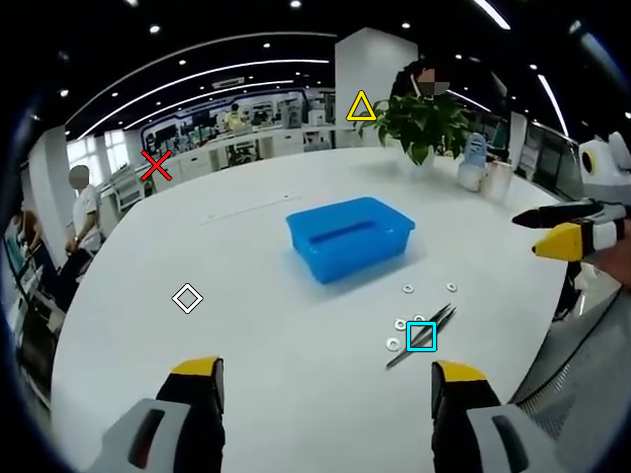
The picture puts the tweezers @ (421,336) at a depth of 199 mm.
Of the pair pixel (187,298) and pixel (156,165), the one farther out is pixel (156,165).
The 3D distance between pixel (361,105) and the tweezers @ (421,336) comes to 3245 mm.
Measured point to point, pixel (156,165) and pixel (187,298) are 2525 mm apart.
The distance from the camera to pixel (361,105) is 2669 mm.
